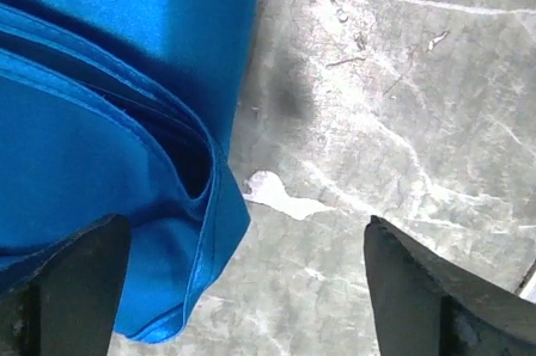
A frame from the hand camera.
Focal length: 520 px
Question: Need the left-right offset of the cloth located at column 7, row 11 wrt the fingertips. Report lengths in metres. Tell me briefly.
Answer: I'd say 0.065 m to the left.

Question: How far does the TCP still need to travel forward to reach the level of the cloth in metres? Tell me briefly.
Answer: Looks like 0.040 m.

